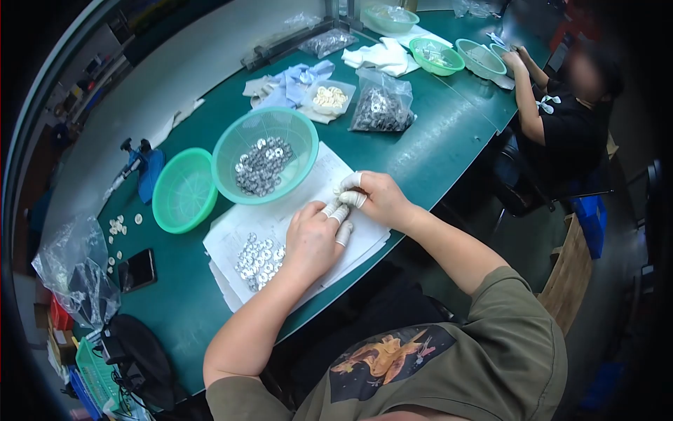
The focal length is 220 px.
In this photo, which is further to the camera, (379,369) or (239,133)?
(239,133)

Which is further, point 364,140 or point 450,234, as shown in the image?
point 364,140

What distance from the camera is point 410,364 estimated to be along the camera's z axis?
22.8 centimetres

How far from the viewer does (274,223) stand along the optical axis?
1.164 feet

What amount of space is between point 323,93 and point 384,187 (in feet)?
0.887

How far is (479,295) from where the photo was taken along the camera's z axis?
26.6 cm

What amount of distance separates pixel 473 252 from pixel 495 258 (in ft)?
0.168

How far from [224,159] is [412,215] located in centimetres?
33.3

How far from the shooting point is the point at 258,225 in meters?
0.355

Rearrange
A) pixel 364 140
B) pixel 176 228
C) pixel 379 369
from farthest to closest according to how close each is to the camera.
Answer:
pixel 364 140, pixel 176 228, pixel 379 369

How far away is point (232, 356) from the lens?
23.2cm

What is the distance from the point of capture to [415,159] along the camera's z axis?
1.268ft

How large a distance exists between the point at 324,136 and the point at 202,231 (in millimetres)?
299

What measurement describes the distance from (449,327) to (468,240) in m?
0.138

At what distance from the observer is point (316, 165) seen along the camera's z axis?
1.256 feet

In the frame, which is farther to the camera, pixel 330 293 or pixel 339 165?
pixel 339 165

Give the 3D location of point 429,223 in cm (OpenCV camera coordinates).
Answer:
(14.4, 1.1, 29.8)

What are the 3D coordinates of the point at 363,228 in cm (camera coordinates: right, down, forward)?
(5.2, 2.1, 35.1)

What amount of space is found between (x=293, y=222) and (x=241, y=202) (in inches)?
3.67

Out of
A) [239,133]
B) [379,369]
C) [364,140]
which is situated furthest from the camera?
[364,140]

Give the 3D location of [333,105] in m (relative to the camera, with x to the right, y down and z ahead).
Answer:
(0.004, -0.223, 0.400)

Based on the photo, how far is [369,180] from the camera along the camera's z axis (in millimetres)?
292

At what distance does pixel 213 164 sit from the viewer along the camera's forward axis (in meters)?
0.327
